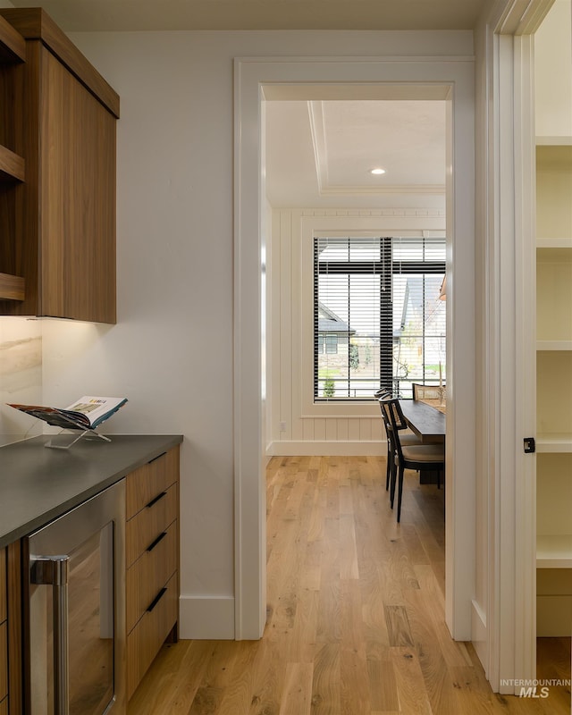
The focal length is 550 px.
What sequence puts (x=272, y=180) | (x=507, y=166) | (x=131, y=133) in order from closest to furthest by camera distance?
1. (x=507, y=166)
2. (x=131, y=133)
3. (x=272, y=180)

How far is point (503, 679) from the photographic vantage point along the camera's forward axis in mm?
2020

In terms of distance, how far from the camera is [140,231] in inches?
95.9

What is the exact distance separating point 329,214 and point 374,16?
4133 mm

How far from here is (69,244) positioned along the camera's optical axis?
6.57 ft

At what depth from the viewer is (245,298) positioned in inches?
94.7

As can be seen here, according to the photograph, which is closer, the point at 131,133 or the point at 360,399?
the point at 131,133

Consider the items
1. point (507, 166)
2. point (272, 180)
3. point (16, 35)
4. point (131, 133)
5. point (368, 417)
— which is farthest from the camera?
point (368, 417)

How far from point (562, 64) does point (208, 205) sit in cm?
161

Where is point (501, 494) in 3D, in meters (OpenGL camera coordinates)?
(0.80, -0.51, -2.04)

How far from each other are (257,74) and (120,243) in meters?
0.94

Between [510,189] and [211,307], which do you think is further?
[211,307]

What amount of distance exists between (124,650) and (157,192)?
70.2 inches

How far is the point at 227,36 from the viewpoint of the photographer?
2.41 meters

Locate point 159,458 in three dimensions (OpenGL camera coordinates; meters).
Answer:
(-0.49, -0.39, -2.15)

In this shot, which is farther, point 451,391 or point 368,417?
point 368,417

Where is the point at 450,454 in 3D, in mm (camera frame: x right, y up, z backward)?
(715, -420, -2402)

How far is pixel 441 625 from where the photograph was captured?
2.51 meters

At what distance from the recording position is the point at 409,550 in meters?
3.47

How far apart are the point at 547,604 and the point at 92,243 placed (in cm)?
243

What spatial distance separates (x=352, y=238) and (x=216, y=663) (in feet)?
16.8

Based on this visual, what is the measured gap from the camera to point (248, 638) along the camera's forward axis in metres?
2.39

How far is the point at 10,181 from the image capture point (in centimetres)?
180
